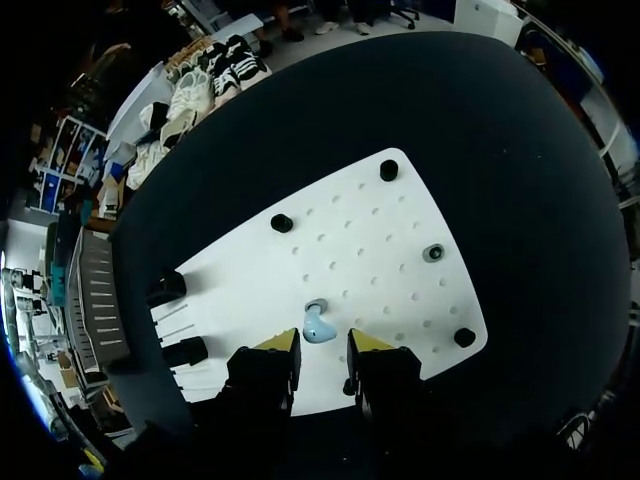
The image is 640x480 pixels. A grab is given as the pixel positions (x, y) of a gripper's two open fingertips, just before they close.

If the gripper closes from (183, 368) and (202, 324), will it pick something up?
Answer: Yes

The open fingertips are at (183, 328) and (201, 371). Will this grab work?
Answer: Yes

